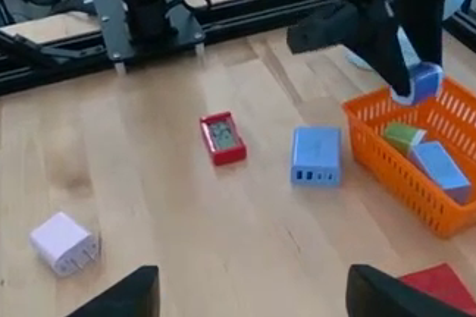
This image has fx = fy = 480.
From the camera's view, which side of the blue block at 315,144 faces away from the red block at 437,281, left or right, so a sideways reach there won't hit the red block at 437,281?
[A] right
[B] left
Answer: [B] left
If the red block at 437,281 were in the middle of the frame, which direction, right or left, would the camera turn to put the blue block at 315,144 there instead?
[A] right
[B] left
Answer: [B] left
If the image is revealed gradually from the bottom up, which of the blue block at 315,144 or the red block at 437,281 appears last?
[A] the blue block
[B] the red block
Answer: [A] the blue block
